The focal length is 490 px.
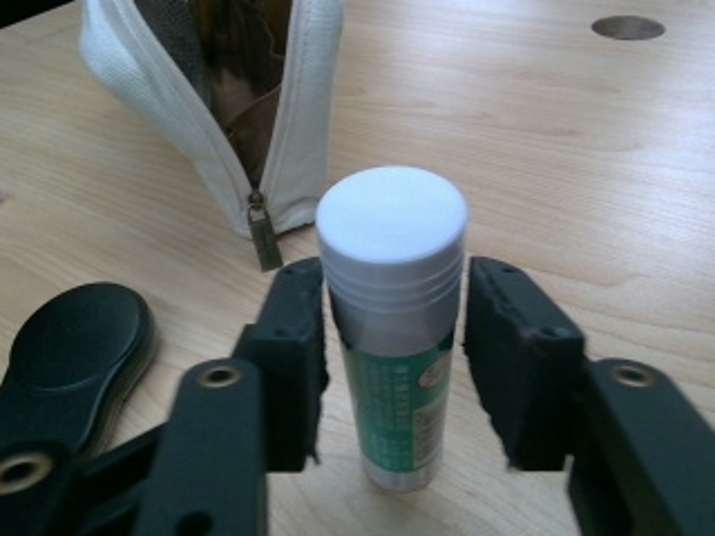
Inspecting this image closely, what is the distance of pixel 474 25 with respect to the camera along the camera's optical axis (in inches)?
15.23

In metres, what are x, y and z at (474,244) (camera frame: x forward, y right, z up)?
(0.212, 0.051, 0.010)

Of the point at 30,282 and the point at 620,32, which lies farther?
the point at 620,32

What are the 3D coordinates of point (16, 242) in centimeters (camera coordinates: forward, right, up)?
(24.1, -17.0, 1.3)

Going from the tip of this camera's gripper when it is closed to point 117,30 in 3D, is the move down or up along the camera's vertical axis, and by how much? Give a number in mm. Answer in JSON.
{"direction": "up", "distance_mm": 85}

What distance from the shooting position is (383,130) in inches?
11.21

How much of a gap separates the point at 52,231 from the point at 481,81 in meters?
0.268

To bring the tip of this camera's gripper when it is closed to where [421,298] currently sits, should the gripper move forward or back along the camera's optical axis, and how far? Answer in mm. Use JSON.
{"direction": "back", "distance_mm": 42}

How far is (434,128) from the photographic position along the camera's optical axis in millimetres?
281

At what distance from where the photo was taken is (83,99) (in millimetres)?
351

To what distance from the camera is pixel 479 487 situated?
141mm

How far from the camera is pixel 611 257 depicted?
0.653 feet

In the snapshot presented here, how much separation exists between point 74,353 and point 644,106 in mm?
312

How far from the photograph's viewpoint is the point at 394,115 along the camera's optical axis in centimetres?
29.6

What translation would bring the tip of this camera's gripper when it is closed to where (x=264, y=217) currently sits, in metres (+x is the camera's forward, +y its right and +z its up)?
(0.094, -0.048, 0.028)

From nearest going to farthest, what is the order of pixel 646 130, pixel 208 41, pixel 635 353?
1. pixel 635 353
2. pixel 646 130
3. pixel 208 41

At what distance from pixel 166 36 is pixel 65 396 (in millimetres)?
179

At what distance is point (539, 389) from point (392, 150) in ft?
0.701

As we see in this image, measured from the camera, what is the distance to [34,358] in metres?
0.167

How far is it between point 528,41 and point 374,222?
0.350 metres

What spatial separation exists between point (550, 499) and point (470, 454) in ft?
0.081

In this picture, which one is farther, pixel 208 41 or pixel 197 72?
pixel 208 41

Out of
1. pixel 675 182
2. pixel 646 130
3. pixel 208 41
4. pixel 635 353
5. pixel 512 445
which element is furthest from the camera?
pixel 208 41

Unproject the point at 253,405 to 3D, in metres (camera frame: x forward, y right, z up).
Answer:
(0.062, -0.013, -0.018)

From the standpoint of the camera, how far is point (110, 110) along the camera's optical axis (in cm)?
33.6

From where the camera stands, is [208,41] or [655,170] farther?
[208,41]

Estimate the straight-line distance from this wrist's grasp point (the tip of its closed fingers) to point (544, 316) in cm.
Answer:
4.2
